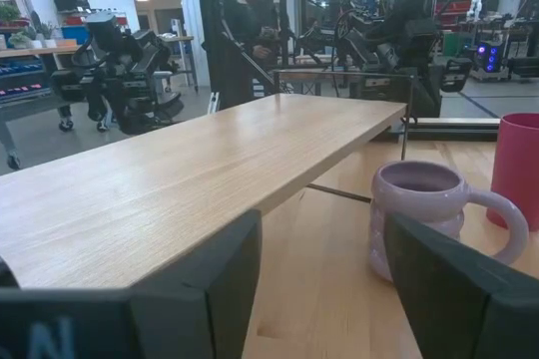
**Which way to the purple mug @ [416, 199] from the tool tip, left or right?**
right

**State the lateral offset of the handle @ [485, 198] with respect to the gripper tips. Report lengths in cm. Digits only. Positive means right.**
16.5

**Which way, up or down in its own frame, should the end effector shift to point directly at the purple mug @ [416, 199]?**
down

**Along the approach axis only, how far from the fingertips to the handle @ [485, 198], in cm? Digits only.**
16.8

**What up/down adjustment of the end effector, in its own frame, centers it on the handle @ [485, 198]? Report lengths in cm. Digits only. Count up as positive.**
-6.1

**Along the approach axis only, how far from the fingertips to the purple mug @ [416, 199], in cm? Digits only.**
15.8

